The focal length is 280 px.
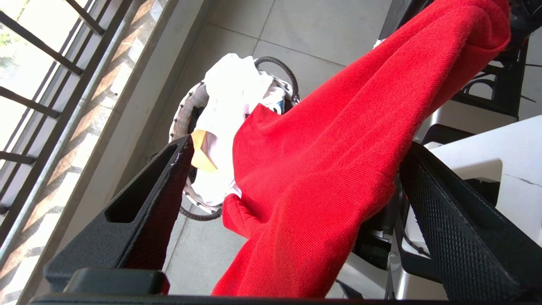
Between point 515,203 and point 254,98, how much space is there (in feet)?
1.79

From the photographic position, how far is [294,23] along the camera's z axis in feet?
3.74

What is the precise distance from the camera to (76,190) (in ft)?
2.40

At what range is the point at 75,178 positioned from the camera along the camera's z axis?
0.73m

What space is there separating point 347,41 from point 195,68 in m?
0.62

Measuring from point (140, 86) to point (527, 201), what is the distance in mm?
922

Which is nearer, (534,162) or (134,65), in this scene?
(534,162)

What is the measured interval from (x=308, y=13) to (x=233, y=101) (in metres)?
0.70

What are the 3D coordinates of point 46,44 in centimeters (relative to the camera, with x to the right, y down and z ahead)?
(-51.2, -25.6, 62.2)

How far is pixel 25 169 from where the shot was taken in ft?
2.25

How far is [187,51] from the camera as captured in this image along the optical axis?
1.08 metres

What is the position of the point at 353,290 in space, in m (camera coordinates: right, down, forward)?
(0.211, 0.345, 0.701)

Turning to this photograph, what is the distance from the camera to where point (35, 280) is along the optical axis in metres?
0.70

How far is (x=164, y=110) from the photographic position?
106.0 cm

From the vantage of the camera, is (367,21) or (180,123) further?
(367,21)

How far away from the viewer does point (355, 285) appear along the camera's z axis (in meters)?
0.69

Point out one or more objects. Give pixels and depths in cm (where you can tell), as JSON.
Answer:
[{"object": "round white wire-mesh laundry basket", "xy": [186, 114]}, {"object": "crumpled white garment", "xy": [228, 93], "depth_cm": 69.4}, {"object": "grey floor tiles", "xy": [322, 25], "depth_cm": 113.8}]

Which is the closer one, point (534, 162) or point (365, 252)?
point (534, 162)
